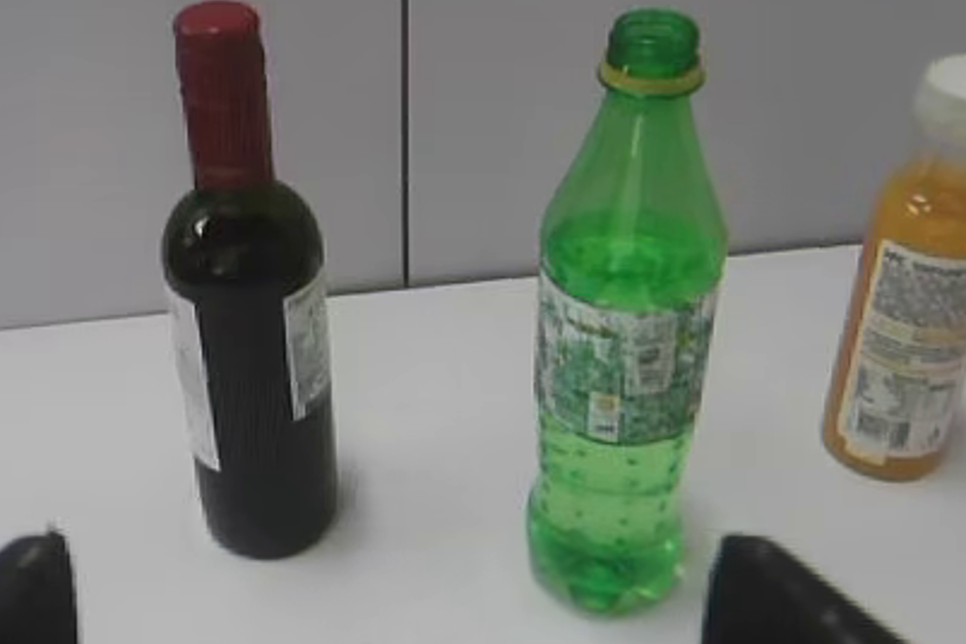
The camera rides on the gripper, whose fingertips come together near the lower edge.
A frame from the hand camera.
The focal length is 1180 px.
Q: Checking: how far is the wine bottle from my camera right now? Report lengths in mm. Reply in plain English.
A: It's about 416 mm away.
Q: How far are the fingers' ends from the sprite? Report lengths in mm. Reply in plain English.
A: It's 257 mm.
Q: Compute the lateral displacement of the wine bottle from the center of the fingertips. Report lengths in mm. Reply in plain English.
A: Just about 46 mm to the left.
